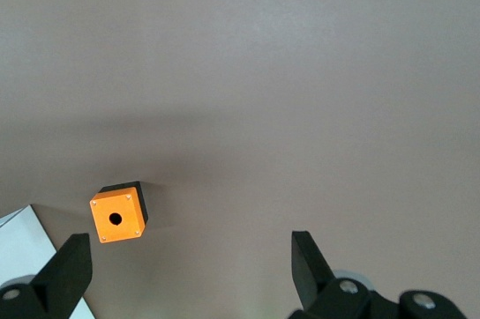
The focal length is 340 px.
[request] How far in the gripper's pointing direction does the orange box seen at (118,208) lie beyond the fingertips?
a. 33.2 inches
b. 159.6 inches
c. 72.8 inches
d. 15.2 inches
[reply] d.
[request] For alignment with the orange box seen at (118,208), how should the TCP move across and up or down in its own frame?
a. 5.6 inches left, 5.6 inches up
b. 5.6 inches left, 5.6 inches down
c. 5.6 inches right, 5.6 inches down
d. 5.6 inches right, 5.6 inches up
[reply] b.
